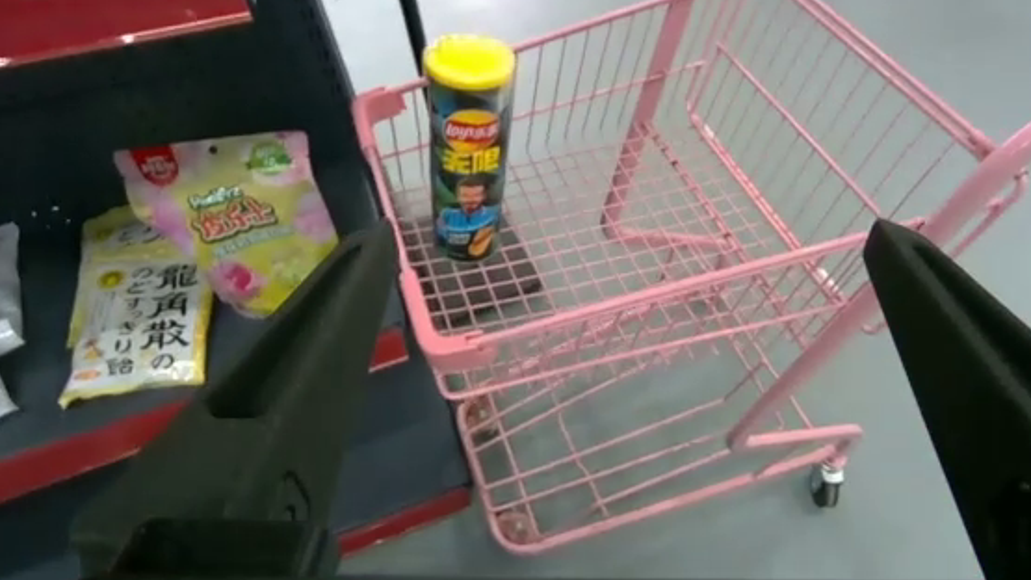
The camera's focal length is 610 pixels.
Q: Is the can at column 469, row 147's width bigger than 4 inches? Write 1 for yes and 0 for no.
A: 0
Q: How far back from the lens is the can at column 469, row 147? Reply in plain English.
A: Roughly 19.3 inches.
